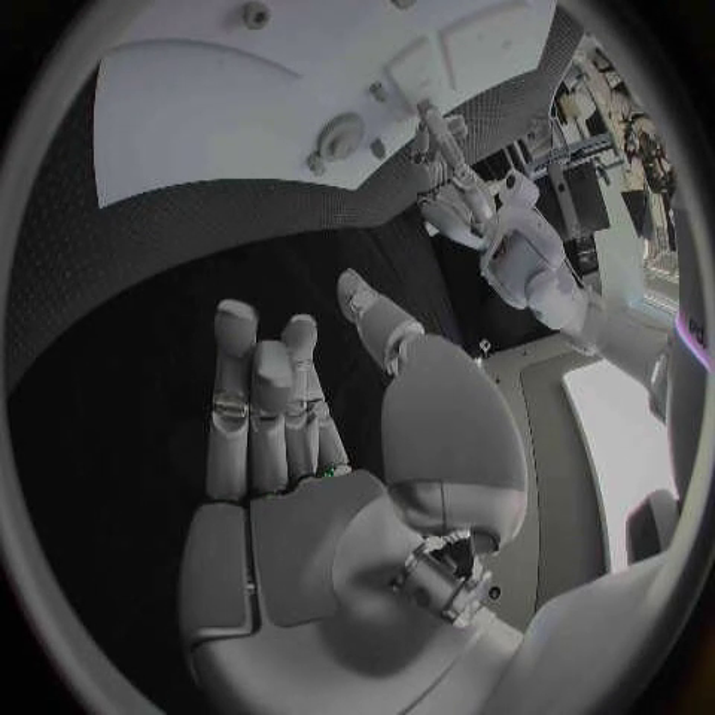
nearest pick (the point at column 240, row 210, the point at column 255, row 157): point at column 255, row 157
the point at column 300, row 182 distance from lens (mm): 243
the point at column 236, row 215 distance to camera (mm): 218
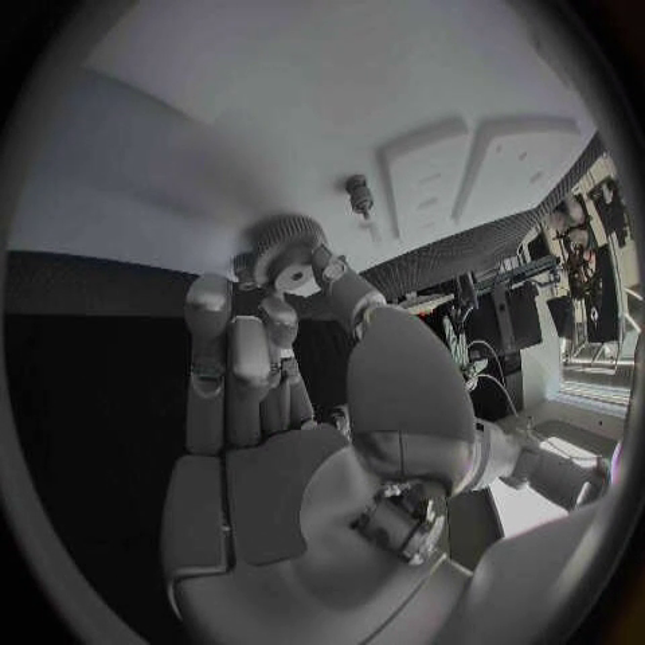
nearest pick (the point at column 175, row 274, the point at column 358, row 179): point at column 358, row 179
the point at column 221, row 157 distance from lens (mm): 60
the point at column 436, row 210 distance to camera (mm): 125
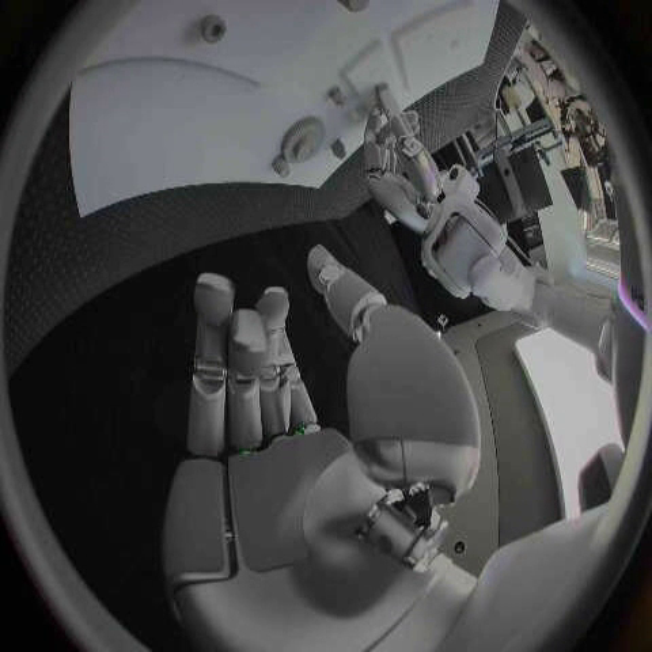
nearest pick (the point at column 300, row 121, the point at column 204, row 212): point at column 300, row 121
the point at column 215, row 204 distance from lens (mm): 208
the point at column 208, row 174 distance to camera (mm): 152
